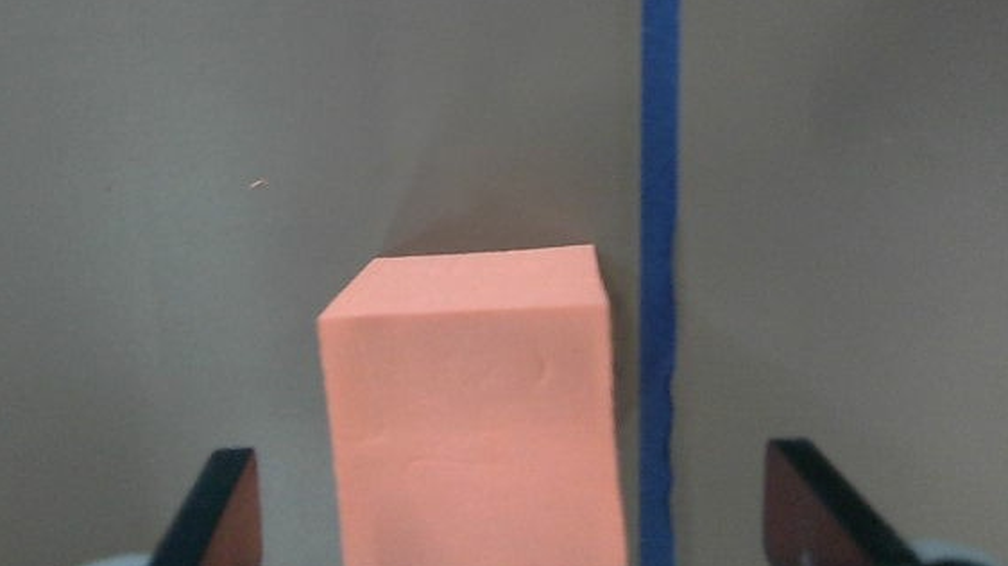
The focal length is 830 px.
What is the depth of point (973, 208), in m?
0.21
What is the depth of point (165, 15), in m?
0.23
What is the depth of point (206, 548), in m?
0.11
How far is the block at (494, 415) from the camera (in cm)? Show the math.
Physical size ≈ 5.9 cm
Edges: (330, 427), (612, 407)
Apparent size = √((612 − 330)² + (427 − 407)²) = 283 px
Depth = focal length × physical size / apparent size = 830 × 5.9 / 283 = 17.3 cm
